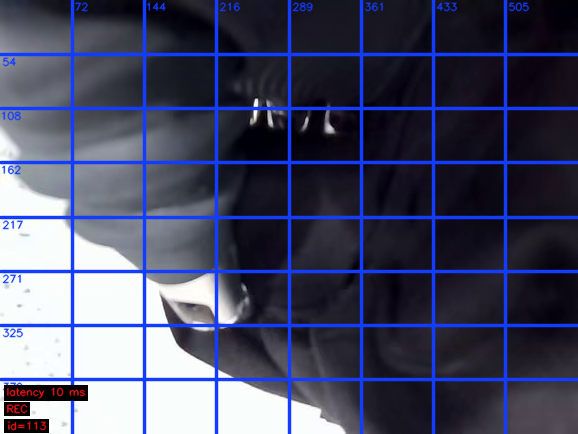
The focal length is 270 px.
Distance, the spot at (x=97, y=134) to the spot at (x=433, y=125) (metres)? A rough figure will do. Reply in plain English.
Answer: Estimated: 0.09 meters.
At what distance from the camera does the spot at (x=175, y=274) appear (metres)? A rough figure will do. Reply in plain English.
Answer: Looks like 0.06 meters.
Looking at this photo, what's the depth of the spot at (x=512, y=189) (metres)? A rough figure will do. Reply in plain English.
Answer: Maybe 0.06 meters.
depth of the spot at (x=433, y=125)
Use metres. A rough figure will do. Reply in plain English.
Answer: Around 0.09 meters.
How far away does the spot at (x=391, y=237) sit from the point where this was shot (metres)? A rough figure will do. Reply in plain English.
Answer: The camera is 0.07 meters from the spot at (x=391, y=237).
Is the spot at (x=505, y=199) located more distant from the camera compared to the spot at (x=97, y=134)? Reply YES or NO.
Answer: YES
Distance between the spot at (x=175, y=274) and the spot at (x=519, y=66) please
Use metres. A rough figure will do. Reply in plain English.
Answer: Approximately 0.09 meters.
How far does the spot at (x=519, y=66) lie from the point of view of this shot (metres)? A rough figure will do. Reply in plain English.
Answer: Maybe 0.06 meters.
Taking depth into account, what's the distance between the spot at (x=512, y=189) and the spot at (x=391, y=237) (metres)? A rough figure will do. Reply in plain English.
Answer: Roughly 0.03 meters in a straight line.
